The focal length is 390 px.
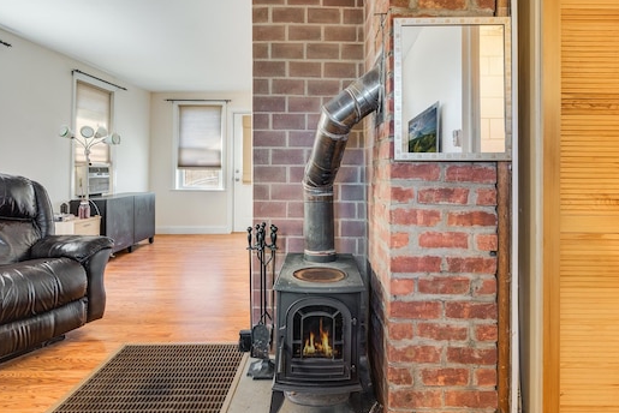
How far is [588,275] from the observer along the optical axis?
1.34 m

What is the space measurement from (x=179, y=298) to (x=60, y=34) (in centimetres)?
289

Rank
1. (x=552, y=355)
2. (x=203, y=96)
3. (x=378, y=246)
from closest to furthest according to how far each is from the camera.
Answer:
(x=552, y=355) < (x=378, y=246) < (x=203, y=96)

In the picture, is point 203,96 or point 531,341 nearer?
point 531,341

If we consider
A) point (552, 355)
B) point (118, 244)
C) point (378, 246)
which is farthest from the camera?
point (118, 244)

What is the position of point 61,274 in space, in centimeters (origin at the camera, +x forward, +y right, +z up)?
(238, -146, -40)

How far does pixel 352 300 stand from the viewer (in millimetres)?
1489

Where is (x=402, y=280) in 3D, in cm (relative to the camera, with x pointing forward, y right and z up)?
(140, 34, -27)

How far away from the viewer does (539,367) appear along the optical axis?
135 cm

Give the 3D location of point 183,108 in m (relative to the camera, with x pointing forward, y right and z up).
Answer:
(6.59, -2.10, 1.64)

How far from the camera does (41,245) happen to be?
263cm

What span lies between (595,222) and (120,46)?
15.0 ft

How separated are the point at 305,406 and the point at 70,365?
4.47 feet

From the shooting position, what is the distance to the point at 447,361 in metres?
1.39

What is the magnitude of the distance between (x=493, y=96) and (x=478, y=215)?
0.43 m

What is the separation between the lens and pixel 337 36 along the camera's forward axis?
2133mm

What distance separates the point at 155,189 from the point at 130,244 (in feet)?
5.89

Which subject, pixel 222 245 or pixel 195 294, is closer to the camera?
pixel 195 294

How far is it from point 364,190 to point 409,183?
74 centimetres

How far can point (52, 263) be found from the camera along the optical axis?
240 cm

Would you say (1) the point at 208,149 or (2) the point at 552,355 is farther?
(1) the point at 208,149

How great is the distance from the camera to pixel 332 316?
1.50m

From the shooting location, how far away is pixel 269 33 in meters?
2.14
